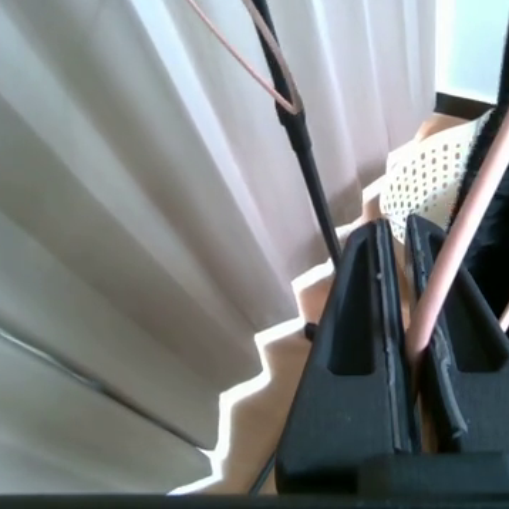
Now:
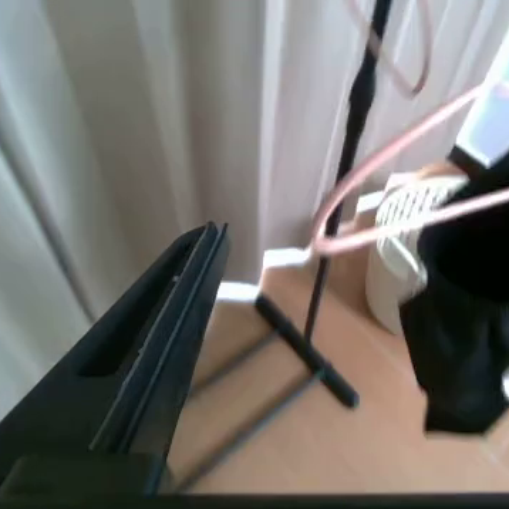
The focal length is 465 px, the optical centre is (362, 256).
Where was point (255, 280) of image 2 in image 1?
[294, 312]
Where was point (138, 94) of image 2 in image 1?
[87, 201]
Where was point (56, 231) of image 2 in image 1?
[76, 358]
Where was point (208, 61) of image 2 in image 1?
[139, 138]
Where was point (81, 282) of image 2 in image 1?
[125, 390]
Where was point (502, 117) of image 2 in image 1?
[470, 47]
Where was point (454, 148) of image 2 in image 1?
[437, 98]
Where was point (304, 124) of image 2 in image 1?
[269, 149]
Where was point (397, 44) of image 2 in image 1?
[325, 29]
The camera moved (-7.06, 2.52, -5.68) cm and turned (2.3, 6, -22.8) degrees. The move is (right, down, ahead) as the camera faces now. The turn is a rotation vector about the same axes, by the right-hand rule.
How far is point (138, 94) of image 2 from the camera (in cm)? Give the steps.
In image 1: (87, 201)
Lens distortion: small
With the camera's turn undone = (87, 201) rotated by (-2.3, -6, 22.8) degrees = (64, 98)
Disparity in x = 64 - 138 = -74 px
Pixels from centre = 64 - 362 = -298 px
Depth = (focal length * move right - pixels from centre * move ahead) / disparity = (465 * (-7.06) - (-298) * (-5.68)) / (-74) = (-3282.9 - 1692.64) / (-74) = -4975.54 / (-74) = 67.2 cm
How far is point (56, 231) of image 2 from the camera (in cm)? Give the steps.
In image 1: (76, 358)
Lens distortion: small
With the camera's turn undone = (76, 358) rotated by (-2.3, -6, 22.8) degrees = (-20, 247)
Disparity in x = -20 - 56 = -76 px
Pixels from centre = -20 - 362 = -382 px
Depth = (focal length * move right - pixels from centre * move ahead) / disparity = (465 * (-7.06) - (-382) * (-5.68)) / (-76) = (-3282.9 - 2169.76) / (-76) = -5452.66 / (-76) = 71.7 cm
